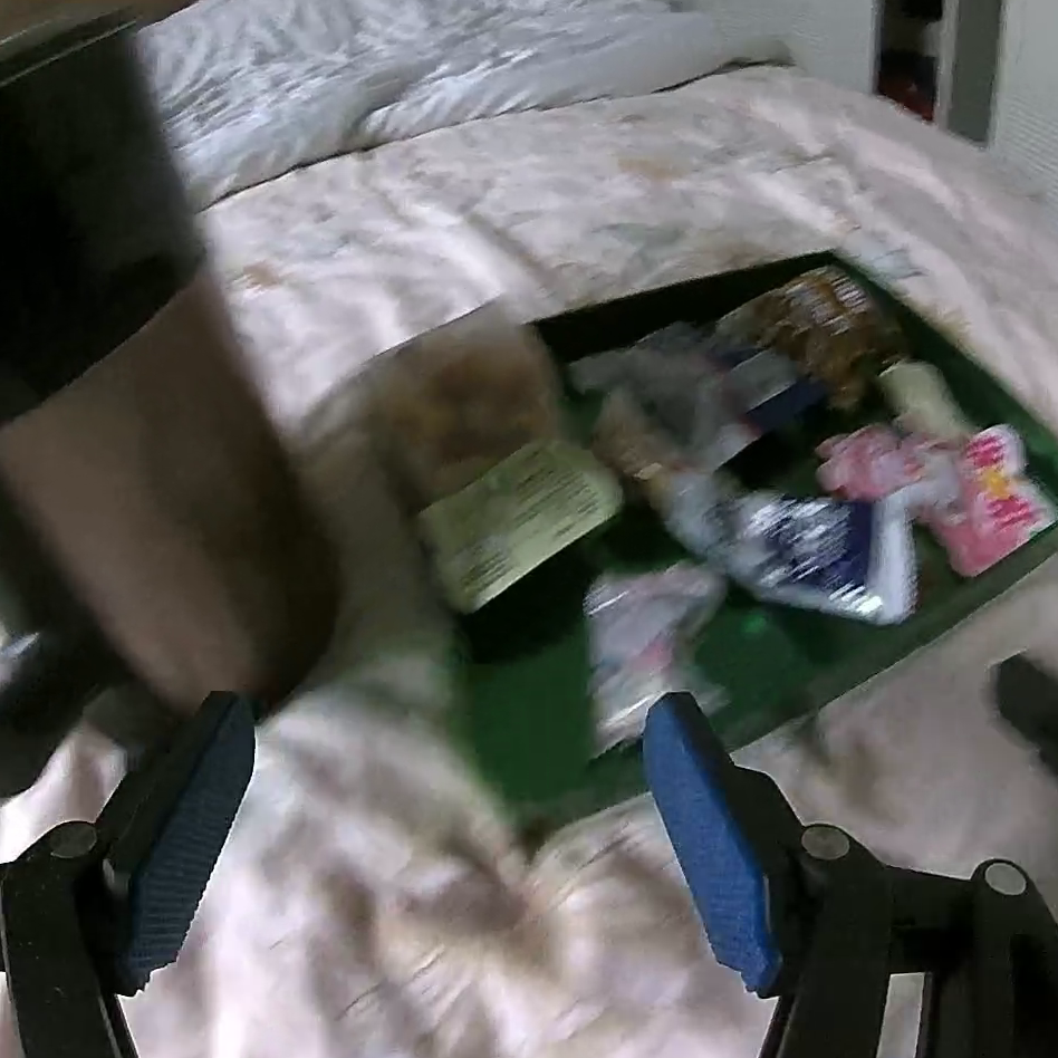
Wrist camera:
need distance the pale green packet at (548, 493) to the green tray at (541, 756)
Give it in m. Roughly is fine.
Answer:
0.09
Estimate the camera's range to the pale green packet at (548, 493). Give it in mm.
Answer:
242
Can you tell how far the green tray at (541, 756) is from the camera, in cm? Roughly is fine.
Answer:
22
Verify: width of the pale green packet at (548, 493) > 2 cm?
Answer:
Yes
